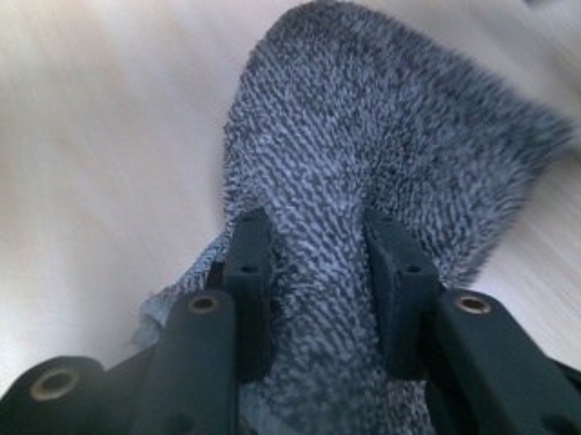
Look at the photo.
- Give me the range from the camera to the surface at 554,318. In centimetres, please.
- Estimated at 11.9 cm.
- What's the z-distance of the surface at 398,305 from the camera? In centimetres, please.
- The camera is 7.5 cm from the surface at 398,305.
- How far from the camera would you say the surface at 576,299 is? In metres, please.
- Around 0.120 m.
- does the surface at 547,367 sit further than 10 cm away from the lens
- No.
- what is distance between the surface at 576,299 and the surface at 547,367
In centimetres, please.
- approx 8.3 cm
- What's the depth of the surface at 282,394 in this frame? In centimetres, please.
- Its depth is about 7.6 cm.
